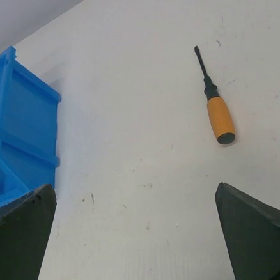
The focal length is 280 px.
- range to the screwdriver at [219, 112] from gripper tips: 17.8 cm
